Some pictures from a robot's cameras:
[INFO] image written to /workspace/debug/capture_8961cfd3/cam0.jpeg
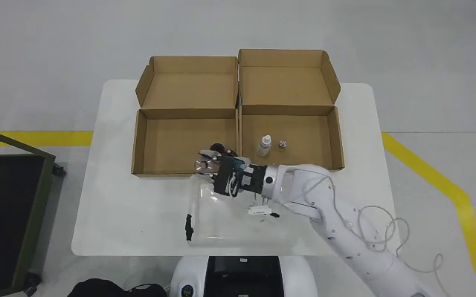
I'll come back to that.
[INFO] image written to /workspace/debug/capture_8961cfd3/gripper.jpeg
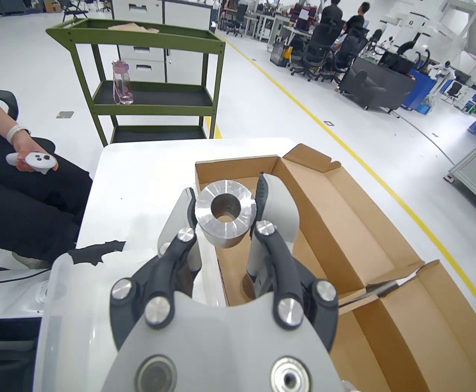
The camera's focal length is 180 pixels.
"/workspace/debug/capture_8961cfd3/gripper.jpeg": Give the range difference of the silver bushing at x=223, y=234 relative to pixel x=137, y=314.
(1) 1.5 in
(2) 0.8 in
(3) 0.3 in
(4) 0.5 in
1

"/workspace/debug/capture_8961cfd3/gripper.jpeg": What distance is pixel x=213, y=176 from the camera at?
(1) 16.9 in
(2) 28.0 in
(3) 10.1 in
1

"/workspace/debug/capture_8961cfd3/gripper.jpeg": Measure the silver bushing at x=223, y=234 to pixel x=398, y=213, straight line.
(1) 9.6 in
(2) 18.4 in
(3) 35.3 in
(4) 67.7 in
4

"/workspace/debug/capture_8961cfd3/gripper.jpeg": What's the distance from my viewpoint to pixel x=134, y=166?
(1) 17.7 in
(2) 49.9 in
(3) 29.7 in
1

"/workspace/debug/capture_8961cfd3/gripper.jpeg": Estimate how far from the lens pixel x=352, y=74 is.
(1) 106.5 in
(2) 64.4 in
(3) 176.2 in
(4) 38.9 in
1

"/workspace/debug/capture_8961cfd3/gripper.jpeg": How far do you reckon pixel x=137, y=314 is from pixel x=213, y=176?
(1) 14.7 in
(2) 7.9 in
1

